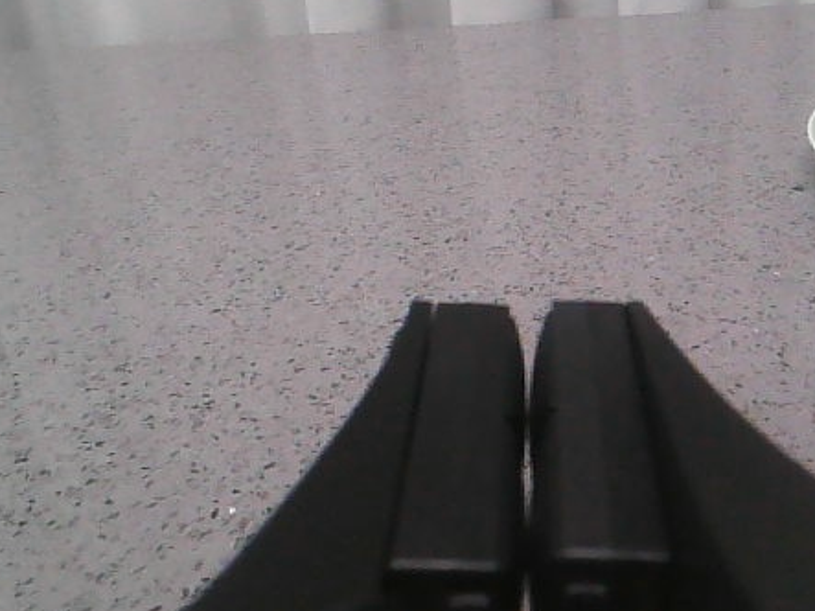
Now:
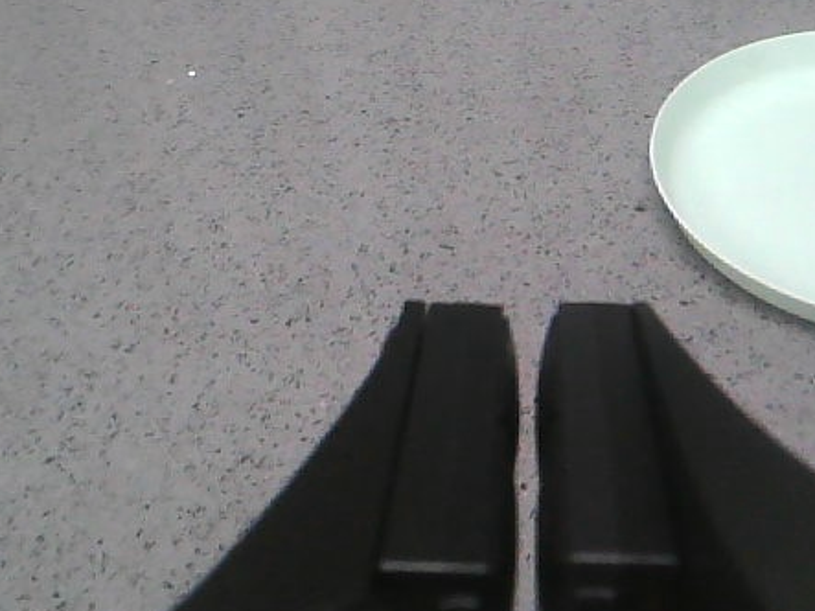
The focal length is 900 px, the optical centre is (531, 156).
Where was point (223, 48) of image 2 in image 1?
[409, 87]
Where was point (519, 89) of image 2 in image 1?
[679, 115]
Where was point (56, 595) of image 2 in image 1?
[211, 388]
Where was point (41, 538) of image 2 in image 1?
[204, 353]
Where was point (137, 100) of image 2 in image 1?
[331, 112]
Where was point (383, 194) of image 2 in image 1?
[545, 169]
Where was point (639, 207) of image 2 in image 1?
[798, 186]
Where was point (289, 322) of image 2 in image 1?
[451, 239]
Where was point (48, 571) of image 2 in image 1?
[207, 373]
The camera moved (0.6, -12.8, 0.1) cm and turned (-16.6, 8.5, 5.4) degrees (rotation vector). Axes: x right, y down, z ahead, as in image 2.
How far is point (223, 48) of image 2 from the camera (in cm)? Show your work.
In image 1: (409, 87)
Lens distortion: small
Corrected for the turn = (409, 87) rotated by (16.6, -8.5, -5.4) degrees = (235, -176)
Disparity in y = -176 - 48 = -224 px
Pixels from centre = -176 - 156 = -332 px
Depth = (focal length · move down - pixels from centre · move ahead) / disparity = (900 · (-12.8) - (-332) · 0.1) / (-224) = (-11520 - (-33.2)) / (-224) = -11486.8 / (-224) = 51.3 cm
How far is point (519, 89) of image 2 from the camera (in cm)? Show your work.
In image 1: (679, 115)
Lens distortion: small
Corrected for the turn = (679, 115) rotated by (16.6, -8.5, -5.4) degrees = (531, -164)
Disparity in y = -164 - 89 = -253 px
Pixels from centre = -164 - 156 = -320 px
Depth = (focal length · move down - pixels from centre · move ahead) / disparity = (900 · (-12.8) - (-320) · 0.1) / (-253) = (-11520 - (-32)) / (-253) = -11488 / (-253) = 45.4 cm
